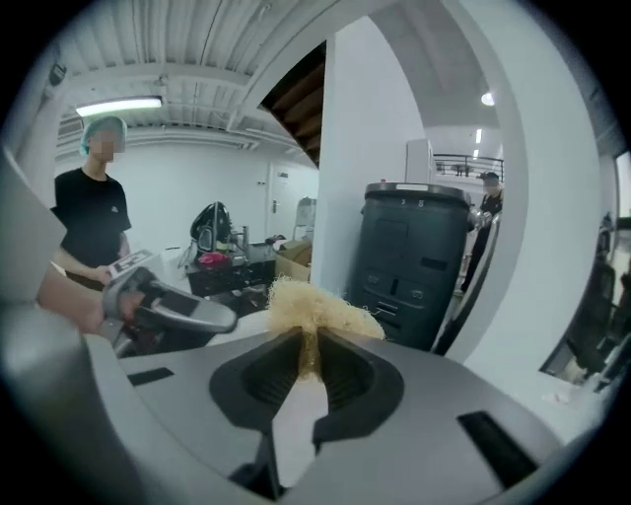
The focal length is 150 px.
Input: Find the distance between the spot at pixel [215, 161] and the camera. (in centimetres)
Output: 231.2 cm
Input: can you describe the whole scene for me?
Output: it's a fisheye view of a white indoor space with a metal ceiling and bright lights. a grey gripper is in front with a fluffy yellowish tool, and a big dark bin stands behind it. someone in a black t-shirt and hair net is on the left, and another person in dark clothes is off to the right.
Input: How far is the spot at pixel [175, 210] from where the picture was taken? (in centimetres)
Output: 210.1 cm
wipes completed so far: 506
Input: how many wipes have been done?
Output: 506 wipes
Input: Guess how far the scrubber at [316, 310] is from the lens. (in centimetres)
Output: 10.9 cm
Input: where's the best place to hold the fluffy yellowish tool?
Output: by its handle
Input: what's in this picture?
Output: a gripper camera view of a fluffy yellowish brush-like thing held by its handle, with people and a big dark bin in a white room behind it.
